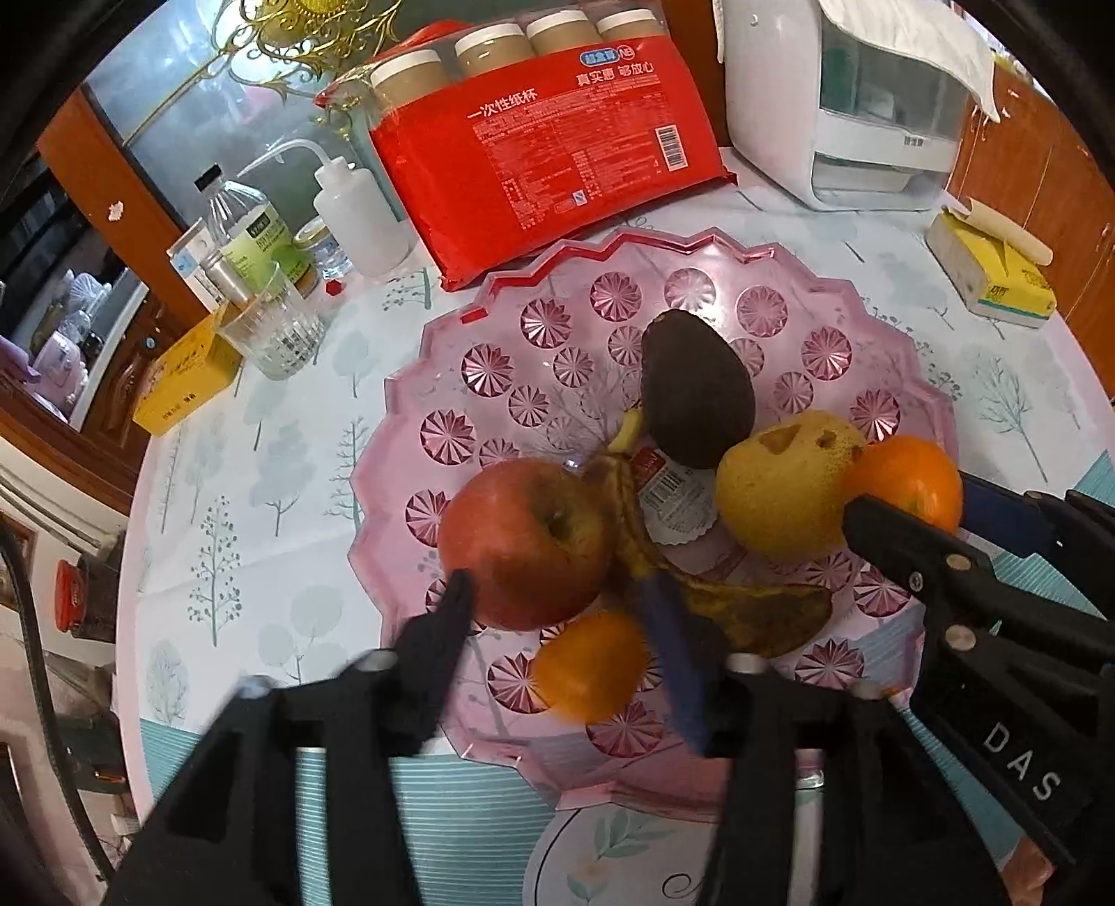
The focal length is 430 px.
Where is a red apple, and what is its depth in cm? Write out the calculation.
Pixel: (524, 527)
Edge pixels: (479, 473), (574, 615)
Apparent size = √((574 - 479)² + (615 - 473)²) = 171 px
True size ≈ 6.1 cm
Depth = focal length × true size / apparent size = 430 × 6.1 / 171 = 15.3 cm
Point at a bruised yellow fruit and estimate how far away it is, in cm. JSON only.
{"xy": [780, 498], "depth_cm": 14.3}
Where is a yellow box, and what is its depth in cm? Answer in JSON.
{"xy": [199, 366], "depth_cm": 32.8}
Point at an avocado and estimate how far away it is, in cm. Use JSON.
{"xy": [698, 394], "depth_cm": 18.4}
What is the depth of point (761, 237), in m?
0.292
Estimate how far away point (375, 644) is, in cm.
21.5
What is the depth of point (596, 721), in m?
0.133
